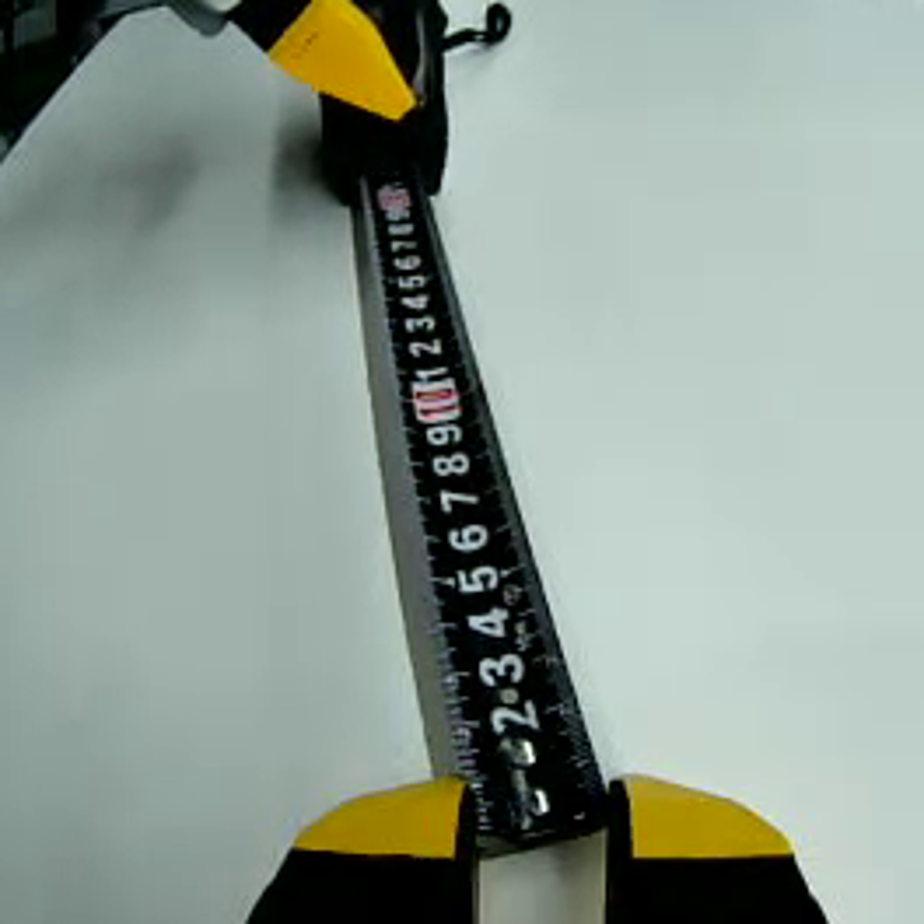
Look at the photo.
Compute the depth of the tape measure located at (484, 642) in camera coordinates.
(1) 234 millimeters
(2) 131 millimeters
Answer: 2
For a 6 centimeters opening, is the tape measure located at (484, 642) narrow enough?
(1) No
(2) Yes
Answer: 2
